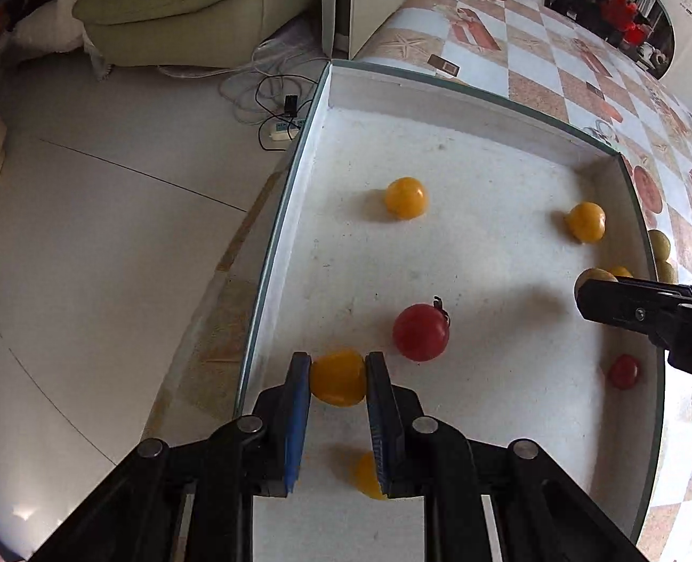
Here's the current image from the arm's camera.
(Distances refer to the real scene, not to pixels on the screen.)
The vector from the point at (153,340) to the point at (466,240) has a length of 78 centimetres.
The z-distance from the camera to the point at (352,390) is 11 centimetres.
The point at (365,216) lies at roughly 16 centimetres from the camera.
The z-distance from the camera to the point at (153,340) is 70 centimetres.
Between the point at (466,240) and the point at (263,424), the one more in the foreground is the point at (263,424).
